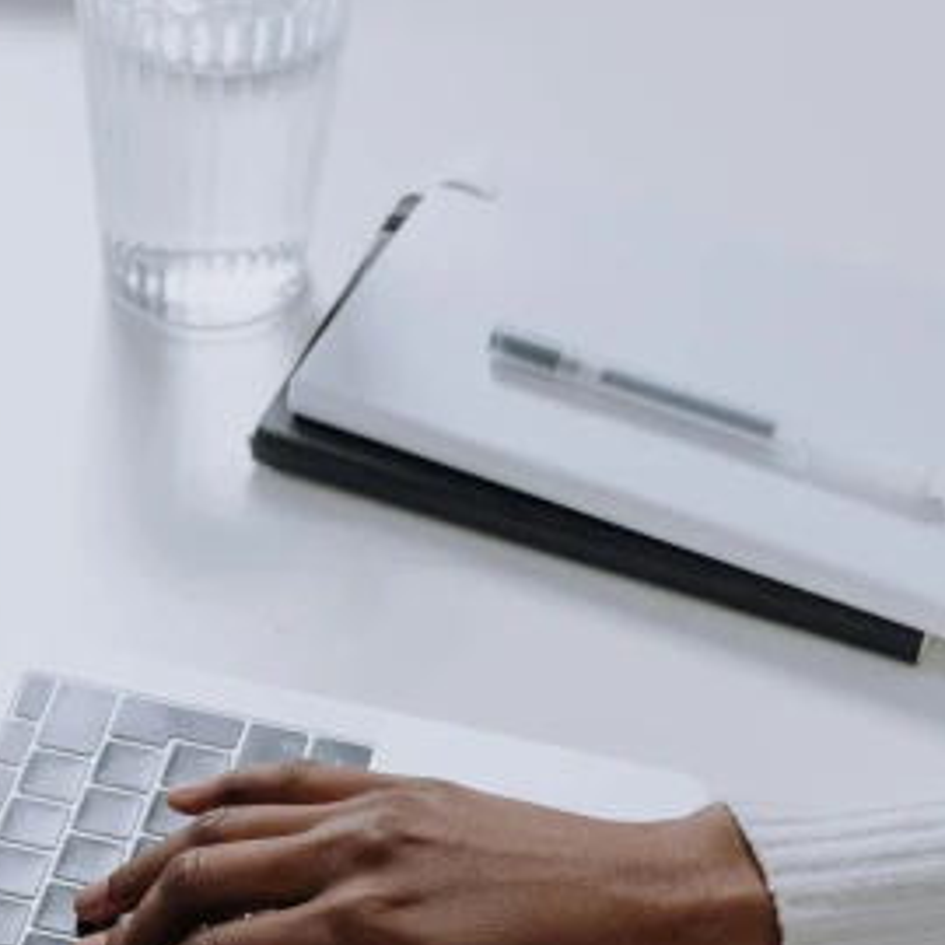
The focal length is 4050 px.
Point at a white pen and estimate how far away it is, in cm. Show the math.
Position in the image: (708, 421)
Endpoints: (491, 341), (939, 505)
Span in pixels = √((939 - 491)² + (505 - 341)²) = 477 px
True span ≈ 12.7 cm
Depth = focal length · true span / span in pixels = 4050 · 12.7 / 477 = 107.8 cm
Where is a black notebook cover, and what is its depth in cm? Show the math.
Position in the image: (547, 519)
Endpoints: (267, 414), (911, 659)
Span in pixels = √((911 - 267)² + (659 - 414)²) = 689 px
True span ≈ 18.3 cm
Depth = focal length · true span / span in pixels = 4050 · 18.3 / 689 = 107.6 cm
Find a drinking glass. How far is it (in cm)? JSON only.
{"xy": [211, 57], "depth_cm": 109.9}
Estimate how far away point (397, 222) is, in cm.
114.7
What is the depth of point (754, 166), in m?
1.171
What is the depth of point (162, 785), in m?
1.020
